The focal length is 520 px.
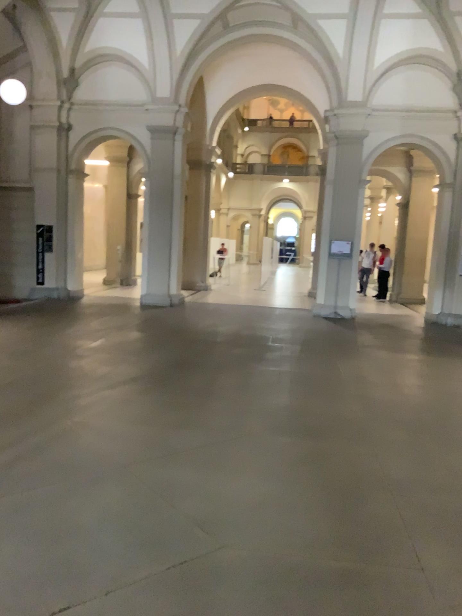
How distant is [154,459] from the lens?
12.2 feet

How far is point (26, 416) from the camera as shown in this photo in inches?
174

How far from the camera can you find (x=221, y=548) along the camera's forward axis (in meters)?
2.70

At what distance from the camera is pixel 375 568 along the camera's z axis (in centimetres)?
261

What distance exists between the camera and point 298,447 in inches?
161

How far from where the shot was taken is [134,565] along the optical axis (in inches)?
99.4

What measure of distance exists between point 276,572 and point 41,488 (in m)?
1.58

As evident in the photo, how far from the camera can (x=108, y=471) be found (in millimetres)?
3498

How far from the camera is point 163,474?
3.51 m

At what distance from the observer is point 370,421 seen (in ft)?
15.7

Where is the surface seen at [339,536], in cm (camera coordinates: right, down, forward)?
(60, 130, 287)

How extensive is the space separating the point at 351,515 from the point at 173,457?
4.41 ft

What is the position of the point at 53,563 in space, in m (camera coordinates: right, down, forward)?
(-0.86, 1.27, 2.51)

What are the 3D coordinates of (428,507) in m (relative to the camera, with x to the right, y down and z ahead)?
(1.24, 1.29, 3.24)
